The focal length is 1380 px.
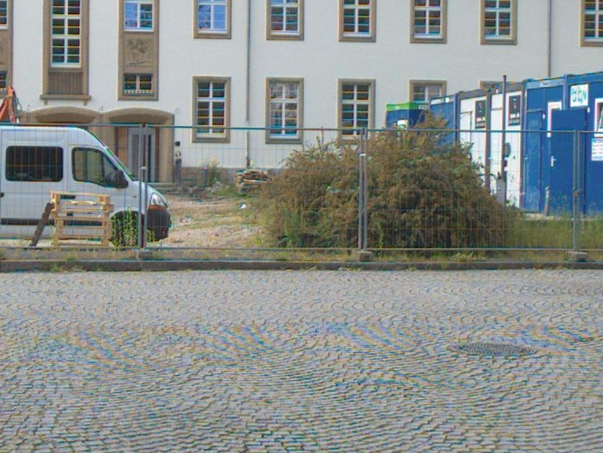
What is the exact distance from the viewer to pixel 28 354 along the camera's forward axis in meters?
10.8

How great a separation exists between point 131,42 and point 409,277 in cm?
3866

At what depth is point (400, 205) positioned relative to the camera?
23240 mm

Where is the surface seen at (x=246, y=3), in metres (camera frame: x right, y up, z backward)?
(-2.23, 8.59, -55.55)

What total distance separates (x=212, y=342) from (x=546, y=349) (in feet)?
9.01

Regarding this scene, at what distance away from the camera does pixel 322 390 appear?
9.29 metres

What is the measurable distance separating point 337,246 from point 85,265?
4313 millimetres

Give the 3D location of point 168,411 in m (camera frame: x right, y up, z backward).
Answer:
(-0.81, -1.06, -8.39)

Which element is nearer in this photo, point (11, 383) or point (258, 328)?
point (11, 383)

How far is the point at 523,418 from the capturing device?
8.42 m

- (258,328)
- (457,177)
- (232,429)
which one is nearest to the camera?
(232,429)

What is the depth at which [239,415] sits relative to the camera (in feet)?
27.3

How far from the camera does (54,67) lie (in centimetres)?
5453

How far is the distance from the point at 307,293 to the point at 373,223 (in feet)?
23.3

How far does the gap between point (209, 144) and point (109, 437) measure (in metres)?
48.2

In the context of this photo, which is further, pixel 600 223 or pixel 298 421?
pixel 600 223

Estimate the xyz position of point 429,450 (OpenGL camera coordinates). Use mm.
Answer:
(682, -1135, -7488)

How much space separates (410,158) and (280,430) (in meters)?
15.9

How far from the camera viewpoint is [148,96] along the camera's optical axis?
5509 centimetres

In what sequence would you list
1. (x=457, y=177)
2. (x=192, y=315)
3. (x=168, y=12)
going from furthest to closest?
(x=168, y=12) → (x=457, y=177) → (x=192, y=315)

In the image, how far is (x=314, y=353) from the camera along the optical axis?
36.8 feet

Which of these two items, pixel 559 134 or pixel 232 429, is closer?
pixel 232 429

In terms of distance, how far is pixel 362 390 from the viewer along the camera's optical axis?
945 centimetres
